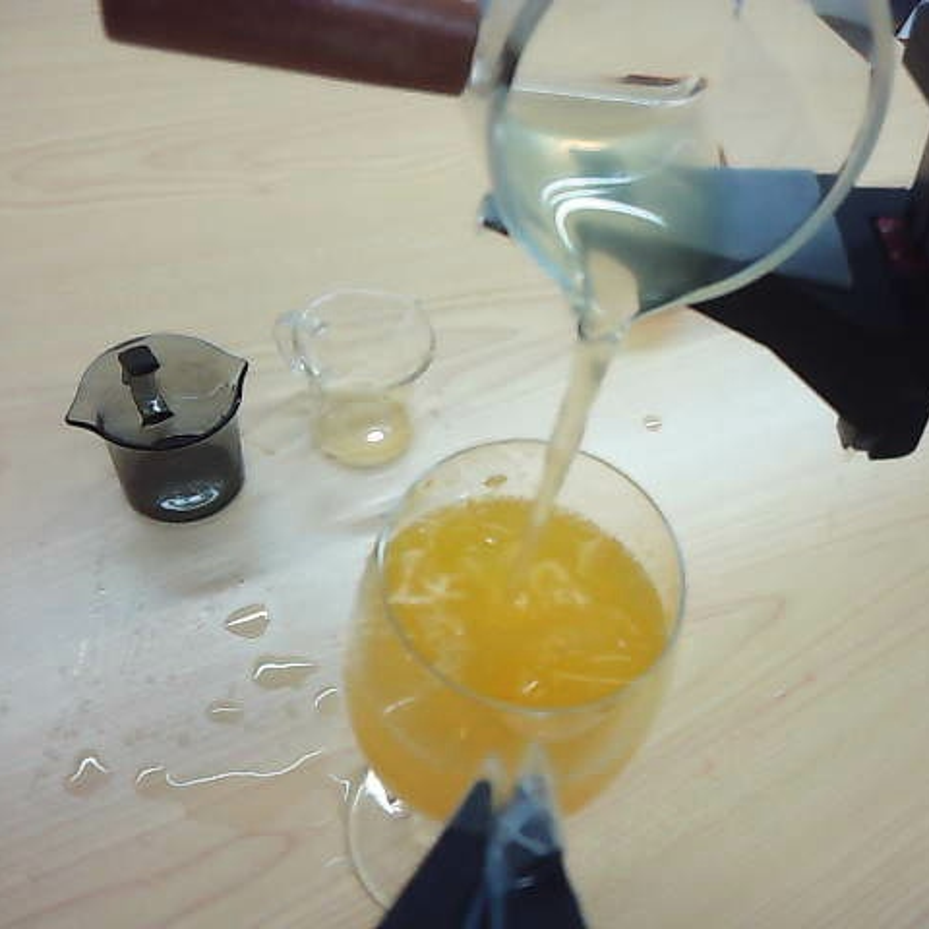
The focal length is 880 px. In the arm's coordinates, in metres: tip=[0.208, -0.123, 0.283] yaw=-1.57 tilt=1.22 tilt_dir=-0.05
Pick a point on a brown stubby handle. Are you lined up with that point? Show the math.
Brown stubby handle: at (399, 43)
Spot straight below the gripper: below the picture
Gap right in the picture: about -0.024 m
Gap up in the picture: about 0.085 m
Picture right, in the arm's axes = (cos(yaw), sin(yaw)) = (cos(-1.57), sin(-1.57)) = (0.001, -1.000)
Picture up, in the arm's axes = (-sin(yaw), cos(yaw)) = (1.000, 0.001)
Move = gap right * picture right + gap up * picture up = -0.024 * (0.001, -1.000) + 0.085 * (1.000, 0.001) = (0.085, 0.024) m
Goal = tip + move = (0.208, -0.123) + (0.085, 0.024) = (0.293, -0.099) m
Distance to move = sqrt(0.085^2 + 0.024^2) = 0.088 m
Lined up (within 0.02 m)? 0.088 >= 0.02, so no
